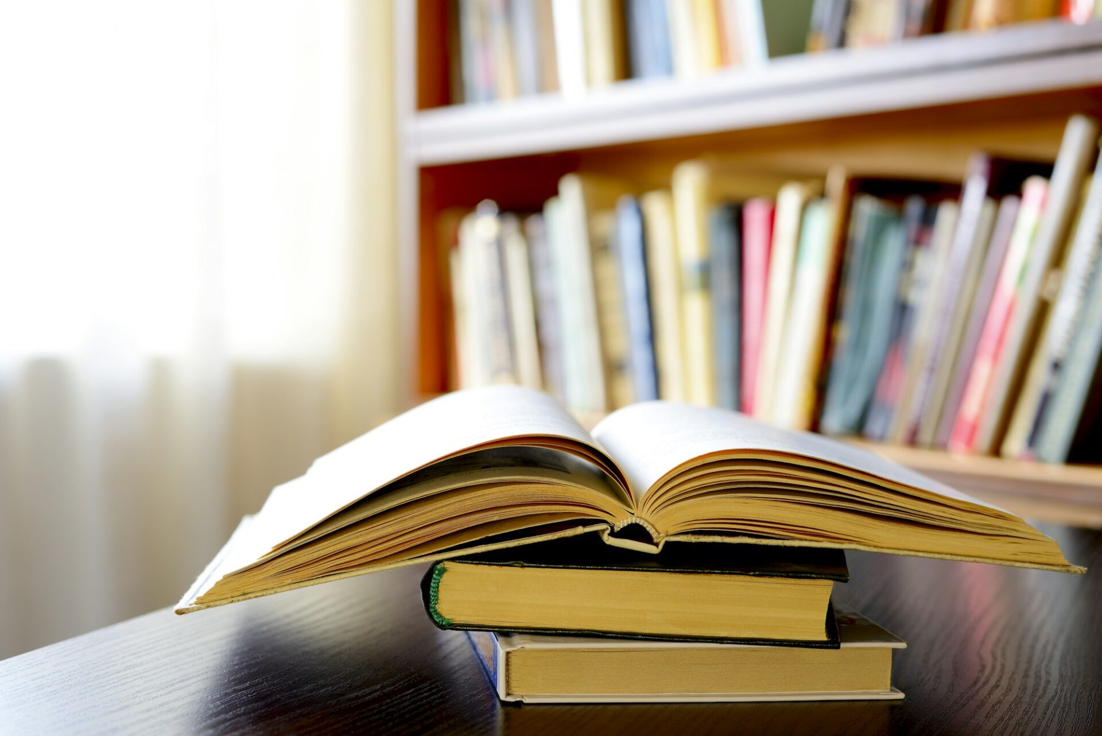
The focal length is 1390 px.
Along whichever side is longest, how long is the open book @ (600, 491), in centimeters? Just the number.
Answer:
26.9
